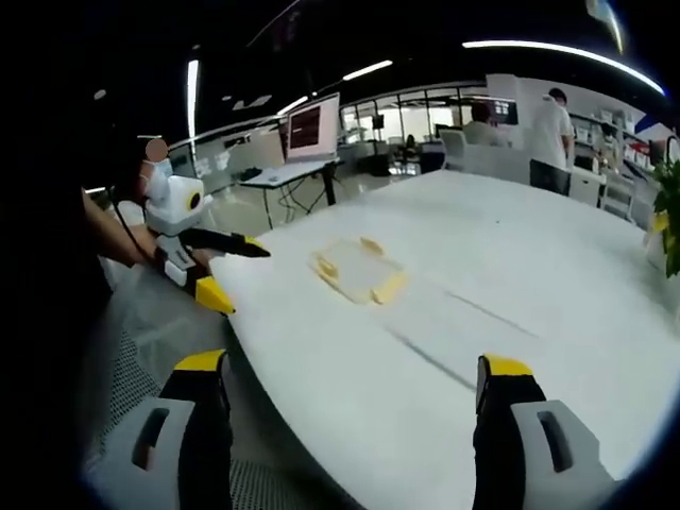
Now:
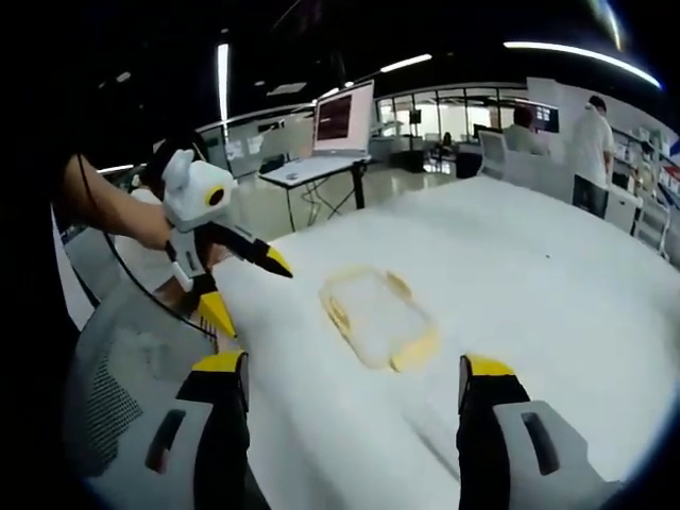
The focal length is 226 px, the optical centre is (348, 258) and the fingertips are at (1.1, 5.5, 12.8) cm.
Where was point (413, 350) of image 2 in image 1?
[391, 289]
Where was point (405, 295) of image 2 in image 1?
[379, 254]
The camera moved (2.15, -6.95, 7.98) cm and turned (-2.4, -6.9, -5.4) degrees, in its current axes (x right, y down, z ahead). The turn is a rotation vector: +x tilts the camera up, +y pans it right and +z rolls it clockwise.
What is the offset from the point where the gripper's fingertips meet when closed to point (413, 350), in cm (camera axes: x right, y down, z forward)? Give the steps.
Match in image 1: (391, 289)
Lens distortion: too large to triangulate
Estimated depth ≈ 24.2 cm
Right of the camera ≈ 7.6 cm
Down from the camera ≈ 10.8 cm
From the fingertips = (right, down, depth) − fingertips = (7.6, 10.8, 24.2) − (1.1, 5.5, 12.8) = (6.5, 5.3, 11.4) cm
Between the fingers? no
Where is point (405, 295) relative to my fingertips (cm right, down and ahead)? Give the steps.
Match in image 1: (379, 254)
Lens distortion: small
Corrected for the turn = (379, 254) rotated by (2.4, 6.9, 5.4) degrees = (408, 249)
Shift in y = 249 − 295 = -46 px
Pixels from centre = 249 − 258 = -9 px
Depth = (focal length × move down − pixels from centre × move ahead) / shift = (226 × (-6.95) − (-9) × 7.98) / (-46) = (-1570.7 − (-71.82)) / (-46) = -1498.88 / (-46) = 32.6 cm
Right of the camera ≈ 8.4 cm
Down from the camera ≈ 5.5 cm
From the fingertips = (right, down, depth) − fingertips = (8.4, 5.5, 32.6) − (1.1, 5.5, 12.8) = (7.3, 0.0, 19.8) cm
Between the fingers? no
